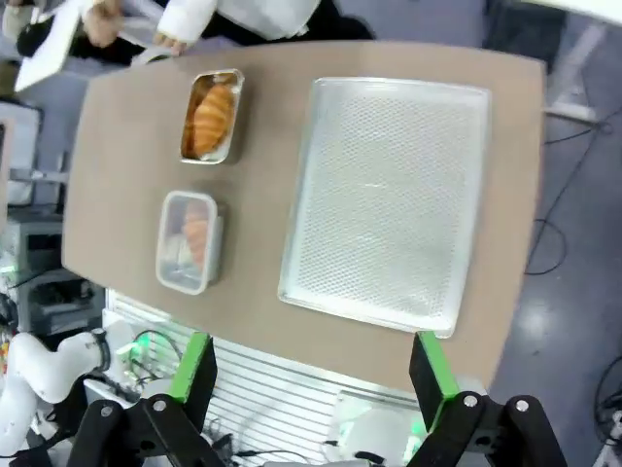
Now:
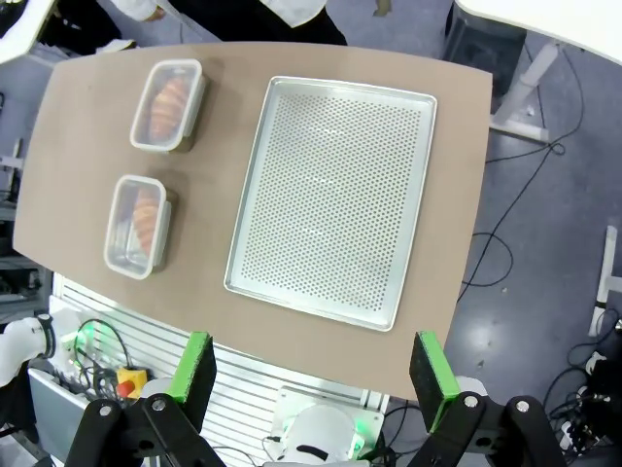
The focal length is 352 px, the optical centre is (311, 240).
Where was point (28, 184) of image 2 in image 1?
[75, 201]
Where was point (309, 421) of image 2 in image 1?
[366, 425]
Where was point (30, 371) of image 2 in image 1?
[87, 382]
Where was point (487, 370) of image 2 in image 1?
[542, 359]
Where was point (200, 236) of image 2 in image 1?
[254, 248]
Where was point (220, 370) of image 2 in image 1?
[279, 376]
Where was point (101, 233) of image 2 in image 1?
[152, 247]
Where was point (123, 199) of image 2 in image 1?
[173, 215]
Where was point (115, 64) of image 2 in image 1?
[152, 76]
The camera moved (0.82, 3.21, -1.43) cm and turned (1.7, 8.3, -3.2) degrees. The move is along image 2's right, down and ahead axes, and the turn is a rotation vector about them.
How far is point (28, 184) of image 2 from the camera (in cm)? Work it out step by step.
Match in image 1: (75, 201)
Lens distortion: too large to triangulate
Estimated depth ~ 79.8 cm
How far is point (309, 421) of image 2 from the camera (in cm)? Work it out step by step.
Match in image 1: (366, 425)
Lens distortion: too large to triangulate
Estimated depth ~ 65.6 cm
